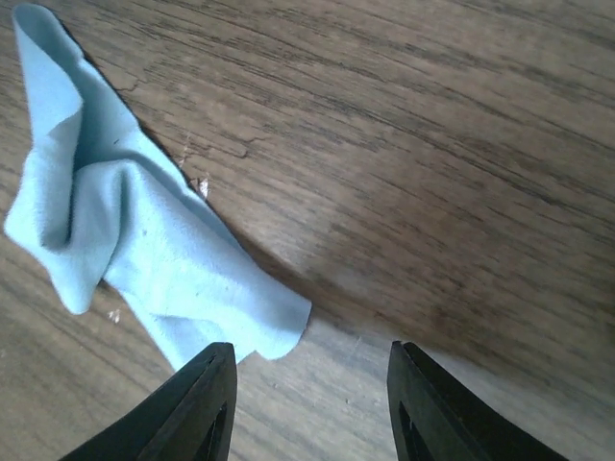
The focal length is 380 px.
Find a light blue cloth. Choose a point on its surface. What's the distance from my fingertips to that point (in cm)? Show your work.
Where the fingertips would meet: at (311, 365), depth ≈ 9.5 cm
Light blue cloth: at (106, 208), depth ≈ 11.8 cm
Forward = object depth - fingertip depth = 11.8 - 9.5 = 2.3 cm
Right of the fingertips ≈ -6.5 cm
Down from the fingertips ≈ -4.1 cm
Total distance = √(forward² + right² + down²) = √(2.3² + (-6.5)² + (-4.1)²) = 8.0 cm
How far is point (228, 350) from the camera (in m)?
0.094
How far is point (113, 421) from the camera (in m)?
0.155
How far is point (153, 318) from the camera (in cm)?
12.5
